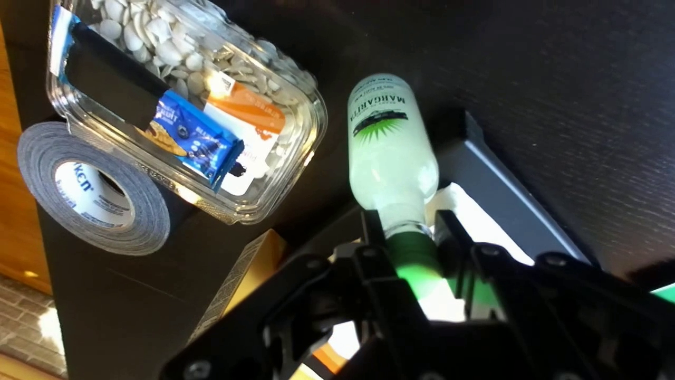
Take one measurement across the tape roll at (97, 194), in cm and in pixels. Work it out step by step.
Real span ≈ 15.0 cm
Edge pixels: (18, 146), (165, 239)
Span in the image = sqrt((165 - 18)^2 + (239 - 146)^2) = 174 px
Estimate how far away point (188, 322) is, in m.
0.551
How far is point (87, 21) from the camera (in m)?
0.241
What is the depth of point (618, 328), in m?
0.102
